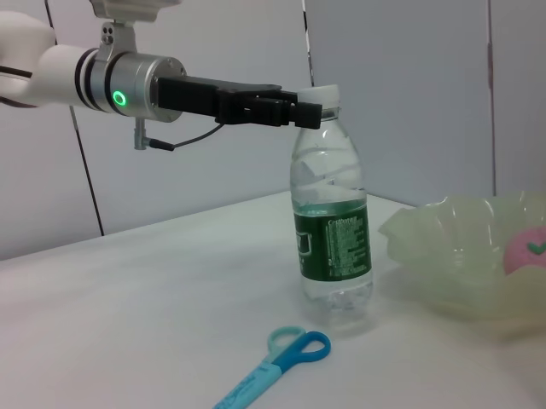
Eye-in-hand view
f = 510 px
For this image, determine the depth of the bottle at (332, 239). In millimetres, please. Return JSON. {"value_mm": 410}
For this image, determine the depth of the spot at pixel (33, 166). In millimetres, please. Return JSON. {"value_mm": 772}
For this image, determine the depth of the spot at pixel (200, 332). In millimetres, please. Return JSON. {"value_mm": 460}
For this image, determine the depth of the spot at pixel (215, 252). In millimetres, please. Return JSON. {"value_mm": 662}
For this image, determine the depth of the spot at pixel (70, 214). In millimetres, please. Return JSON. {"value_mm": 805}
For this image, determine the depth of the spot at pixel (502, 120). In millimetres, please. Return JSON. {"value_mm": 564}
